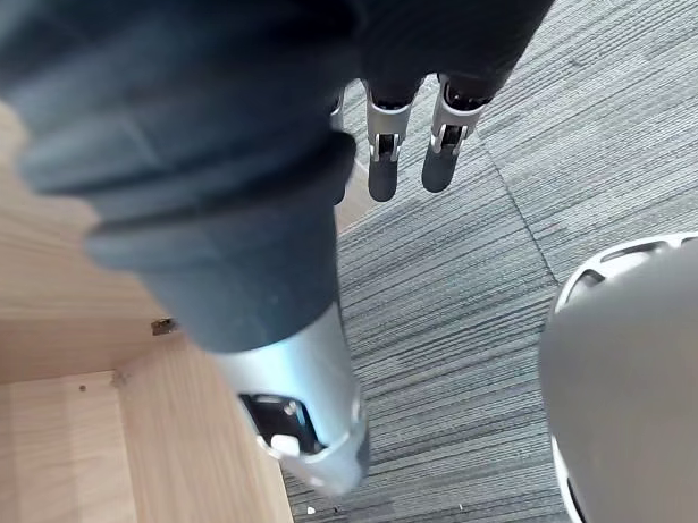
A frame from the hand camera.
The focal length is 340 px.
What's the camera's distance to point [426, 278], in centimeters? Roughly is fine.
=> 62
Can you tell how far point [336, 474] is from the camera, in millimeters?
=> 96
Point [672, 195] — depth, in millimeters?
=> 490
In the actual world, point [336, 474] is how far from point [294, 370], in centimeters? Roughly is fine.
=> 5
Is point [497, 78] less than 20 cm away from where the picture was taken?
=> yes
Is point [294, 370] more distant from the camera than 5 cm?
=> yes
